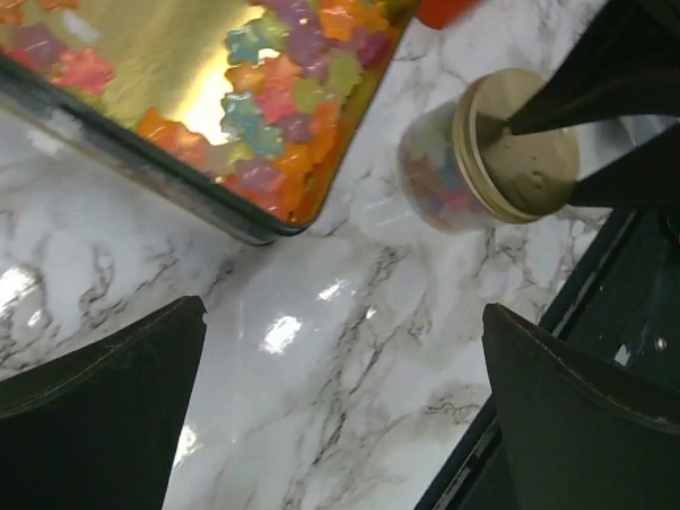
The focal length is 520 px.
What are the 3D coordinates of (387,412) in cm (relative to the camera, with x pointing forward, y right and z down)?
(29.0, 2.7, 8.9)

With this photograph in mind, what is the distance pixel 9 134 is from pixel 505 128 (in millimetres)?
231

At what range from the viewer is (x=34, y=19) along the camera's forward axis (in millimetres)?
225

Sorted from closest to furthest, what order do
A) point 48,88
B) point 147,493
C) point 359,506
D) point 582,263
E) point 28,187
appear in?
point 147,493, point 48,88, point 28,187, point 359,506, point 582,263

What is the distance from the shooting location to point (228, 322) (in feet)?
0.840

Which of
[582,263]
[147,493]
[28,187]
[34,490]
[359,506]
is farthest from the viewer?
[582,263]

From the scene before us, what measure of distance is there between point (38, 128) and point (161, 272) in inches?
3.21

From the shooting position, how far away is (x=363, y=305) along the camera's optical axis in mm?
291

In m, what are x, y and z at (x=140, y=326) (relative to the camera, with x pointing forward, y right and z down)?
(0.123, -0.047, 0.017)

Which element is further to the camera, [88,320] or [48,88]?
[88,320]

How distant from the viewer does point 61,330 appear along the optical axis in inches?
8.82

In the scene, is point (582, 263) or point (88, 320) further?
point (582, 263)

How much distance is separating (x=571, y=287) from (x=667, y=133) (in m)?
0.147

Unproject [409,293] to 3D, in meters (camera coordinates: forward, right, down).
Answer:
(0.306, 0.042, 0.023)

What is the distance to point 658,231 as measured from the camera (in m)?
0.426

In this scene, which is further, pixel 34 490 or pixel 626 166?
pixel 626 166

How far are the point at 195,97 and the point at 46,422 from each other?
7.99 inches

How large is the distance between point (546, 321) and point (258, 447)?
0.717ft

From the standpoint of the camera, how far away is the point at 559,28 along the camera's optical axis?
1.303ft

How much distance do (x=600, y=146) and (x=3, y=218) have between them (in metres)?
0.402

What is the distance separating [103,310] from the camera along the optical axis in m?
0.232

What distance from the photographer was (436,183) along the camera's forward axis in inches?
11.25

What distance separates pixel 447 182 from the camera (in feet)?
0.904
